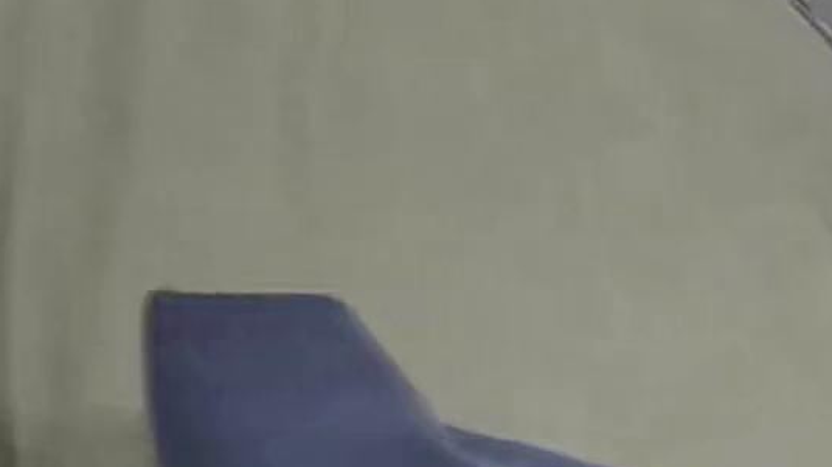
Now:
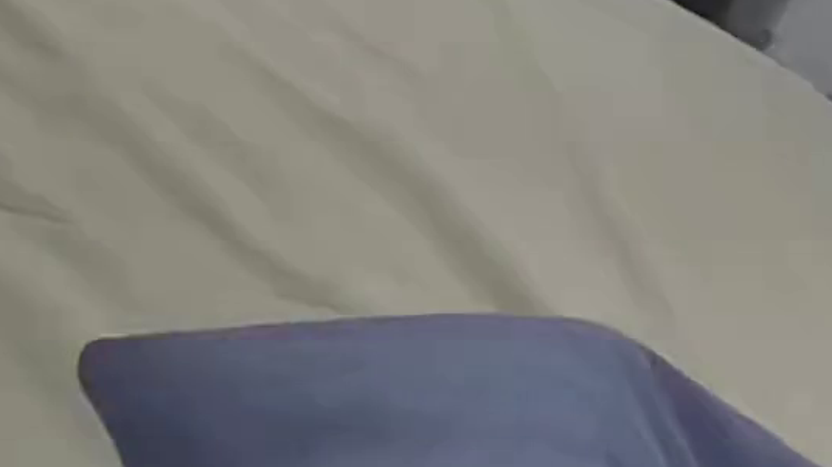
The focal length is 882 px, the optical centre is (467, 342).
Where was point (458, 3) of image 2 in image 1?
out of view
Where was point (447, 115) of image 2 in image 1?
out of view
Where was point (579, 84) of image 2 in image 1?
out of view
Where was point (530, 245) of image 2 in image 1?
out of view
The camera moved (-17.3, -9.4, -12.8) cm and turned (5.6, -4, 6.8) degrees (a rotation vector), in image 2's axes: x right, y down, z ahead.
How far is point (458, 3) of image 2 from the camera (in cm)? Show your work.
Same point in image 1: out of view, so can't triangulate
Estimated depth ≈ 59.2 cm
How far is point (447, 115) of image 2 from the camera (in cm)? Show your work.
Same point in image 1: out of view, so can't triangulate
Estimated depth ≈ 44.1 cm
